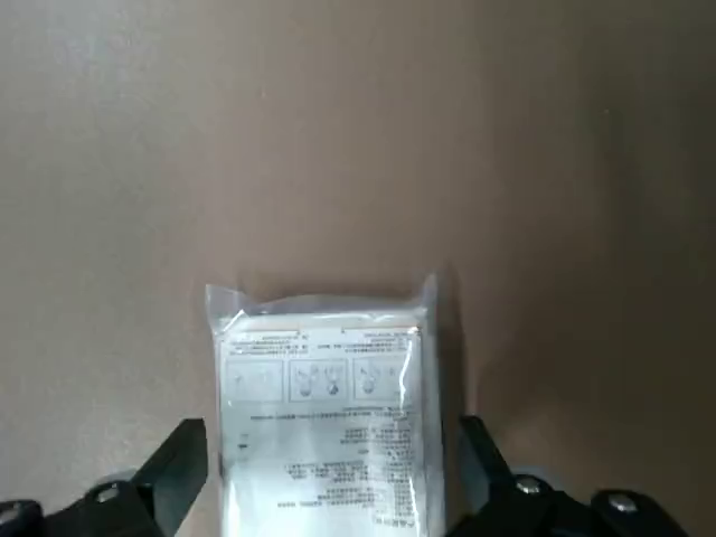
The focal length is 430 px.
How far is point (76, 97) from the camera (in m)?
0.168
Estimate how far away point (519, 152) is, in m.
0.158
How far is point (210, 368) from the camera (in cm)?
16.0
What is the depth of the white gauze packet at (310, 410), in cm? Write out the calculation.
True size ≈ 7.5 cm
Edges: (218, 414), (441, 406)
Size in pixels = √((441 − 218)² + (414 − 406)²) = 223 px
Depth = focal length × true size ÷ size in pixels = 430 × 7.5 ÷ 223 = 14.5 cm
